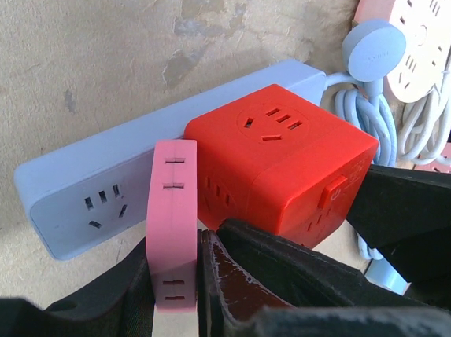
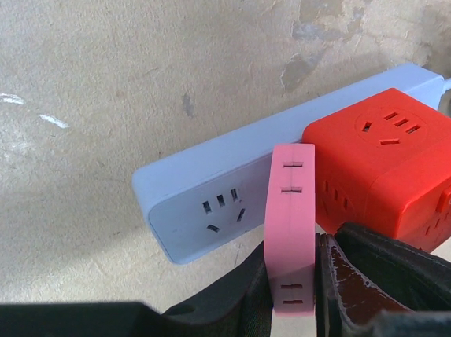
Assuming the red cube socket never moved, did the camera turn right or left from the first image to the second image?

left

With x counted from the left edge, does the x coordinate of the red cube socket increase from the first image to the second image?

yes

